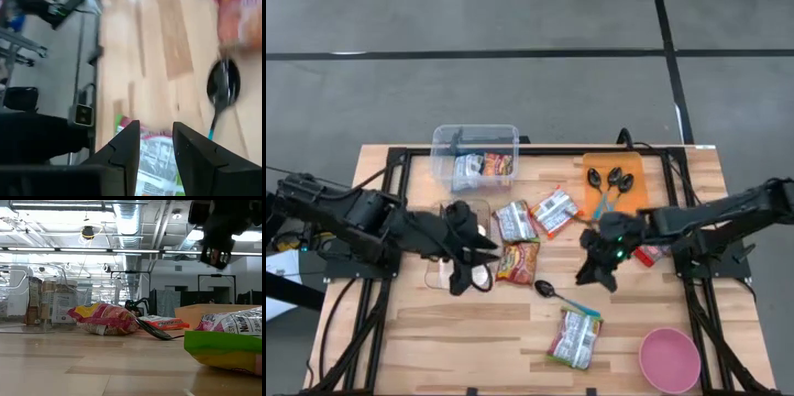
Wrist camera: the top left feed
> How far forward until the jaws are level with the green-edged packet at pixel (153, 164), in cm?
That'd be 9.7 cm.
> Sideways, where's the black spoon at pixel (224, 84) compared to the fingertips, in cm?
9.1 cm right, more or less.
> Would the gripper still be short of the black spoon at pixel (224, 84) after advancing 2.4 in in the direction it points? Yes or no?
Yes.
